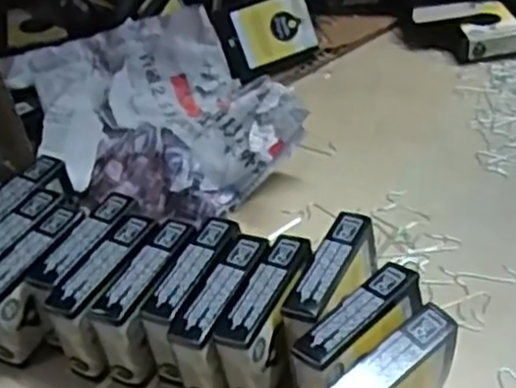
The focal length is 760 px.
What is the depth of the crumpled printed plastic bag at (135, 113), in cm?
53.8
